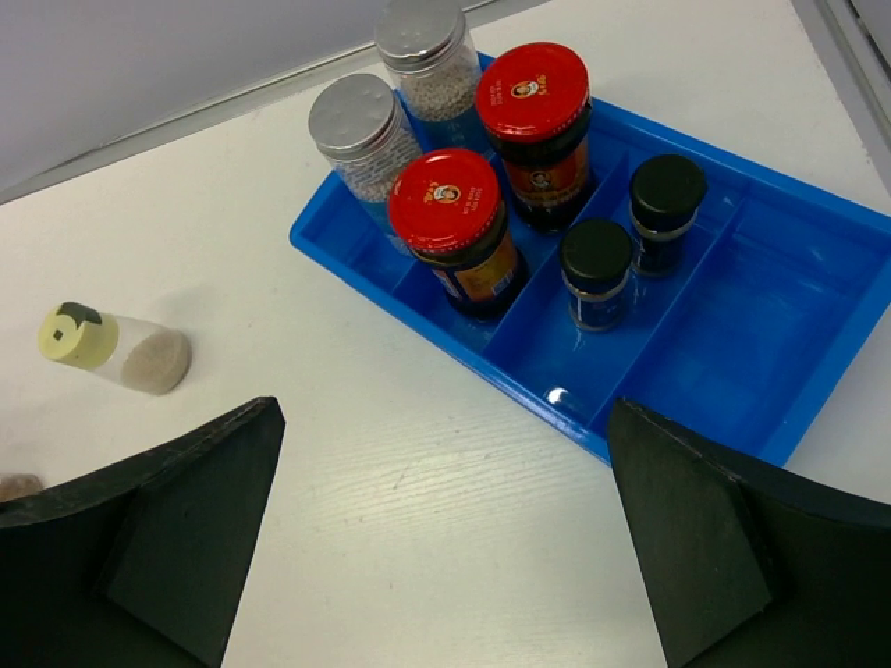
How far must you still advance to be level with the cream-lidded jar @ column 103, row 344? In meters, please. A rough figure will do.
0.19 m

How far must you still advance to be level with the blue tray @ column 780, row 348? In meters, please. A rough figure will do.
0.15 m

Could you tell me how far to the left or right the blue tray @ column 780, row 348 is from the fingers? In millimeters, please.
Right 225 mm

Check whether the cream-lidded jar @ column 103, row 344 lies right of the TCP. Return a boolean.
False

